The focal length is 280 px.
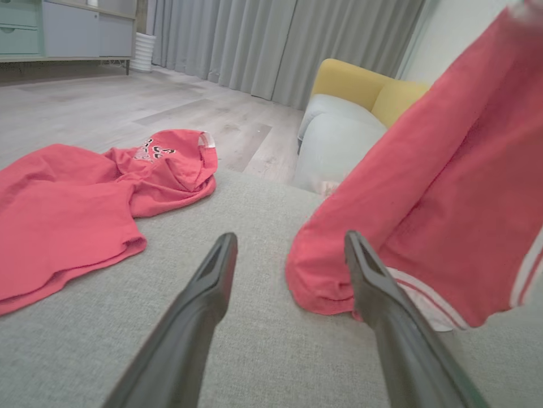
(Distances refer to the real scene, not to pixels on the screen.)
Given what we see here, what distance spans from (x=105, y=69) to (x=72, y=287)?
3218 mm

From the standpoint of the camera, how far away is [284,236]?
13.87 inches

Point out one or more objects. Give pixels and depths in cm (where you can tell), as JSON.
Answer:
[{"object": "shorts", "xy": [453, 187]}, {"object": "yellow cushion", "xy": [362, 85], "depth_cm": 274.4}]

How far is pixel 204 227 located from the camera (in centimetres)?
33.4

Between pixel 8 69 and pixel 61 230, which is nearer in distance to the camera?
pixel 61 230

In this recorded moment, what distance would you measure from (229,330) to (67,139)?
146.6 cm

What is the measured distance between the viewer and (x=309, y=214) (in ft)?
1.391

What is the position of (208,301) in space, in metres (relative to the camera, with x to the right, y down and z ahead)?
(-0.017, 0.026, 0.075)

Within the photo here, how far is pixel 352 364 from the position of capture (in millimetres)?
222

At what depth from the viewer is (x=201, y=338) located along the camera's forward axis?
69mm

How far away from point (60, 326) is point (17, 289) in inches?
1.89

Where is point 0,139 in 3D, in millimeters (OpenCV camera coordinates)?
(-1116, -267, 1165)

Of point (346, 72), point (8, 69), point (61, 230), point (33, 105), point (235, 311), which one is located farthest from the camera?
point (346, 72)

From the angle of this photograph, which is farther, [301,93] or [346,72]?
[301,93]

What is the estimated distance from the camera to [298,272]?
26.3 centimetres

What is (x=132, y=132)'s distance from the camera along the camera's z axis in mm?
1571

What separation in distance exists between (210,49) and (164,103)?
184.6 cm

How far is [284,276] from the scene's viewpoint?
28.9 cm
